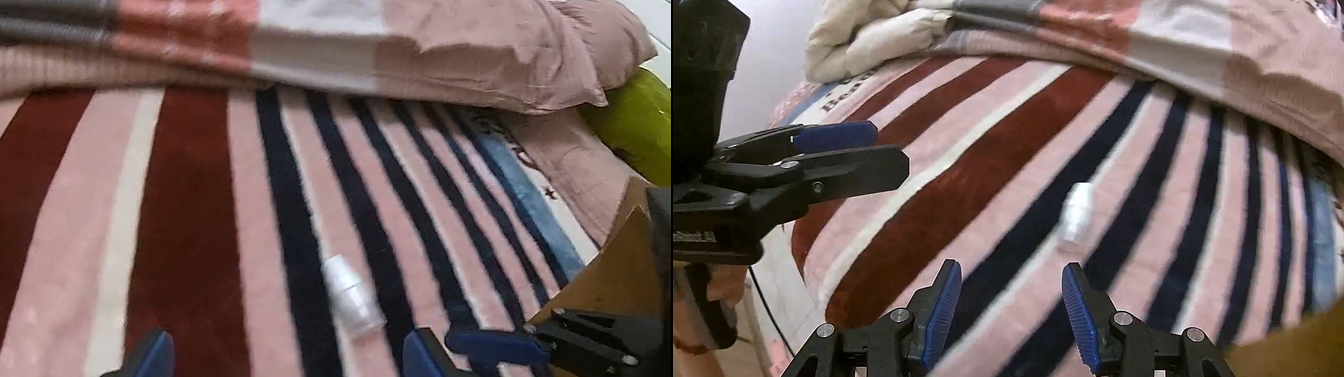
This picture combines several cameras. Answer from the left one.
The small white plastic bottle located at (352, 297): how long? In centimeters, please. Roughly is fine.
Answer: I'd guess 6 cm.
Jaw opening for the small white plastic bottle located at (352, 297)? In centimeters, please. Roughly is fine.
Answer: Roughly 3 cm.
